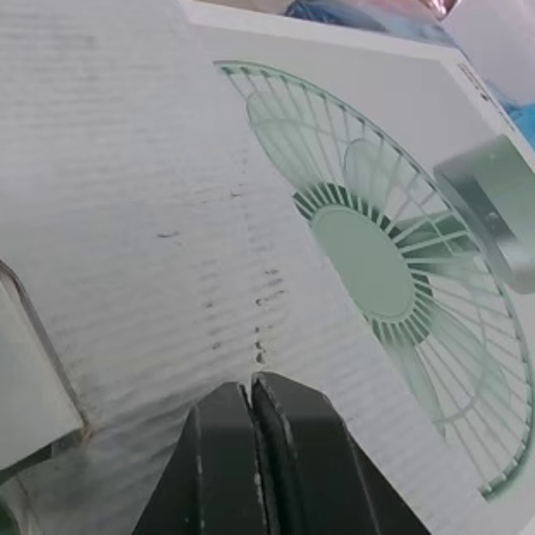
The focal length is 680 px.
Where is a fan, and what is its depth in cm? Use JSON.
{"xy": [408, 260], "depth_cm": 16.1}
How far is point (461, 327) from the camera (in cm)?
15.9
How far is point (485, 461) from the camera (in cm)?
13.8
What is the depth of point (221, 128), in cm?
14.3
